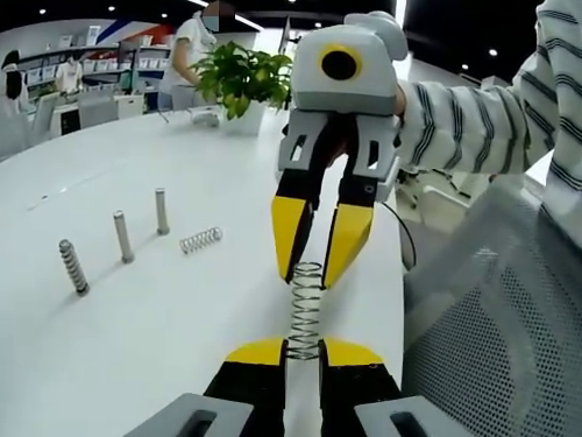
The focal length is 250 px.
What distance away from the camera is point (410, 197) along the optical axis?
3.059 metres

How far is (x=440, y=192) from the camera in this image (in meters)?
1.176

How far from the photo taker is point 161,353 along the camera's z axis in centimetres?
15.1

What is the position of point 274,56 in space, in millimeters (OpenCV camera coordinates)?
(-63, -524, 674)

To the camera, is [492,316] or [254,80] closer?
[492,316]

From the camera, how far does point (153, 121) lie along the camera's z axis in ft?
2.930

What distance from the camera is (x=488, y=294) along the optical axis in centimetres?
17.1

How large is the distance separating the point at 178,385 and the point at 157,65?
6.257 metres

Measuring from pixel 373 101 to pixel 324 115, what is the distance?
39 millimetres

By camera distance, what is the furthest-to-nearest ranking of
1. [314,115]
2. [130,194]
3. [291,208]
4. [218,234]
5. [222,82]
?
[222,82], [130,194], [218,234], [314,115], [291,208]

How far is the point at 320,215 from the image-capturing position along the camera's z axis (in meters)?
0.397

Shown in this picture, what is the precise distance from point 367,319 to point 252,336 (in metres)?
0.113

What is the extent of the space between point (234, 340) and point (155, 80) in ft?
19.402

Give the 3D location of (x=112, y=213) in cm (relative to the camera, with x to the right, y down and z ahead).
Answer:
(-26.0, -0.9, 29.0)

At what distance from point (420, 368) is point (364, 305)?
0.093 meters

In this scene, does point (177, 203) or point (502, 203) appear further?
point (177, 203)

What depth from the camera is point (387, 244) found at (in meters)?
0.353

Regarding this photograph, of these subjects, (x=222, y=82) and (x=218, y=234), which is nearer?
(x=218, y=234)

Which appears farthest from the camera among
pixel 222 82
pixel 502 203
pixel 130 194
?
pixel 222 82

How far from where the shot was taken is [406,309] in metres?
0.279

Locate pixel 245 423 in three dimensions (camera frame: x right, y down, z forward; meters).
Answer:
(-0.013, 0.052, 0.046)

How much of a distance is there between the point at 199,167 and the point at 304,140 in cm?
38.0

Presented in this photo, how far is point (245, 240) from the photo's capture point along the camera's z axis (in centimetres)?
30.0
